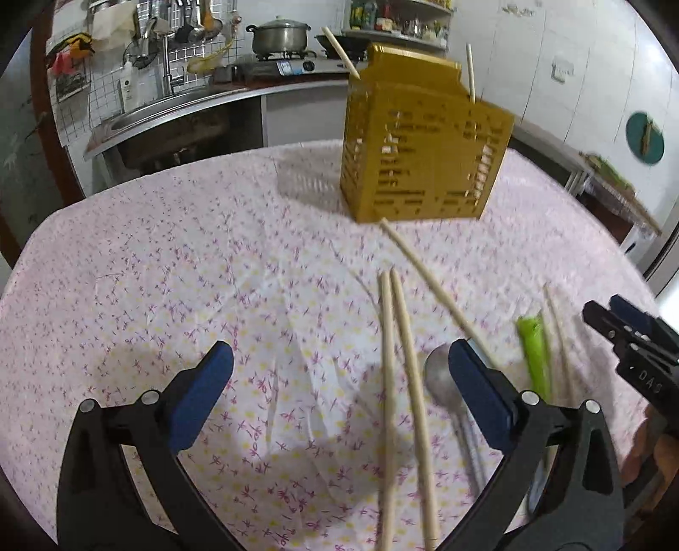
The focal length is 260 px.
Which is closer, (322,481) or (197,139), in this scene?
(322,481)

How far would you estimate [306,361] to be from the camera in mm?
150

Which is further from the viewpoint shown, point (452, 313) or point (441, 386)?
point (452, 313)

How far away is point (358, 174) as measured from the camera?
216mm

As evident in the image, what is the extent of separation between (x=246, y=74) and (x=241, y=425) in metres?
1.286

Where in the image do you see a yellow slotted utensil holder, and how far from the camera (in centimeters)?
[424,148], 19.5 centimeters

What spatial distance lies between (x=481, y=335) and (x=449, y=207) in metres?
0.138

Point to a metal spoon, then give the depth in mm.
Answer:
(441, 377), 140 mm

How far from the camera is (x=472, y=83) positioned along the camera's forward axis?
21.0cm

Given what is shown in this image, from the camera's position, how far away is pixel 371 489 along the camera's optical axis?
101mm

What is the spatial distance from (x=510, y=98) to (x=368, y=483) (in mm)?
2001

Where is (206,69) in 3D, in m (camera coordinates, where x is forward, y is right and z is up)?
(0.859, -0.635, 0.966)

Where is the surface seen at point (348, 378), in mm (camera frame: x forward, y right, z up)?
(144, 6, -63)

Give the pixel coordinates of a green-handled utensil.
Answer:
(533, 352)

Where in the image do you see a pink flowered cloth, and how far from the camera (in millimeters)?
(190,275), 182 millimeters

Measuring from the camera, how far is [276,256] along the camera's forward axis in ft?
0.665

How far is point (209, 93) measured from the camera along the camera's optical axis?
2.430ft

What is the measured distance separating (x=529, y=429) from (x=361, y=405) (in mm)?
100

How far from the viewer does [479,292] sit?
19.5 cm

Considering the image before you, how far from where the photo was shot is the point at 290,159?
0.319 metres

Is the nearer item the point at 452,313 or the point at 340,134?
the point at 452,313
